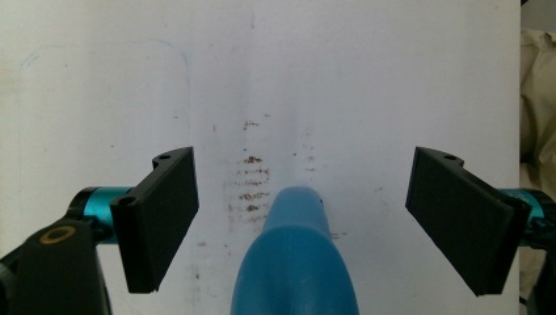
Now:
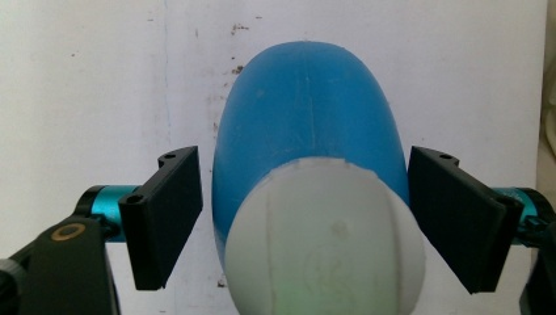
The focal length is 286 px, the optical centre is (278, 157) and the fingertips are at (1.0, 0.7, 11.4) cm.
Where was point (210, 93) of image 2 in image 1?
[225, 179]
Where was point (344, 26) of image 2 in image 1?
[341, 123]
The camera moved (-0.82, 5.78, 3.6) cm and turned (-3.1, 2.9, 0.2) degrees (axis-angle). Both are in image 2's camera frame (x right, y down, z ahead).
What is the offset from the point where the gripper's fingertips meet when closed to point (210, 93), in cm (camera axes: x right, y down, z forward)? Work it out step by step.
Same point in image 1: (225, 179)
Lens distortion: small
With the camera's turn undone = (225, 179) rotated by (3.1, -2.9, -0.2) degrees = (210, 164)
Disparity in y = 164 - 93 = 71 px
Pixels from centre = 164 - 157 = 7 px
Depth = (focal length * move down - pixels from centre * move ahead) / disparity = (286 * 5.78 - 7 * 3.6) / 71 = (1653.08 - 25.2) / 71 = 1627.88 / 71 = 22.9 cm
Right of the camera = (x - centre x) * depth / focal length = (210 - 278) * 22.9 / 286 = -5.4 cm
Down from the camera = (y - centre y) * depth / focal length = (93 - 157) * 22.9 / 286 = -5.1 cm
Offset = (right, down, depth) - fingertips = (-5.4, -5.1, 22.9) - (1.0, 0.7, 11.4) = (-6.4, -5.8, 11.5) cm
Is that point where the fingertips would close? no
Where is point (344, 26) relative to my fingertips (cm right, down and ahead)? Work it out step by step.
Same point in image 1: (341, 123)
Lens distortion: small
With the camera's turn undone = (341, 123) rotated by (3.1, -2.9, -0.2) degrees = (326, 107)
Disparity in y = 107 - 26 = 81 px
Pixels from centre = 107 - 157 = -50 px
Depth = (focal length * move down - pixels from centre * move ahead) / disparity = (286 * 5.78 - (-50) * 3.6) / 81 = (1653.08 - (-180)) / 81 = 1833.08 / 81 = 22.6 cm
Right of the camera = (x - centre x) * depth / focal length = (344 - 278) * 22.6 / 286 = 5.2 cm
Down from the camera = (y - centre y) * depth / focal length = (26 - 157) * 22.6 / 286 = -10.4 cm
Offset = (right, down, depth) - fingertips = (5.2, -10.4, 22.6) - (1.0, 0.7, 11.4) = (4.2, -11.1, 11.2) cm
Is that point where the fingertips would close? no
